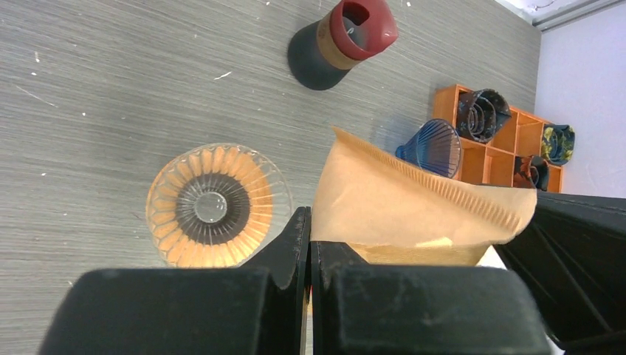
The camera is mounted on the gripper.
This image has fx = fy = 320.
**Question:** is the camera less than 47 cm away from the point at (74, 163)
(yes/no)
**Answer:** yes

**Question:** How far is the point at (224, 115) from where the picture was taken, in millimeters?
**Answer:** about 406 mm

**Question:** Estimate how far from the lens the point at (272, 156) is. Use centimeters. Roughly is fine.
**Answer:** about 44 cm

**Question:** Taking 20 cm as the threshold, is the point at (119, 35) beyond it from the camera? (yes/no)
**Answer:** yes

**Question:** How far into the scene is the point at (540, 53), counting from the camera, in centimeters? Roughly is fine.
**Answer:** about 74 cm

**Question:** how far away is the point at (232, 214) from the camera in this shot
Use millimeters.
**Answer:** about 271 mm

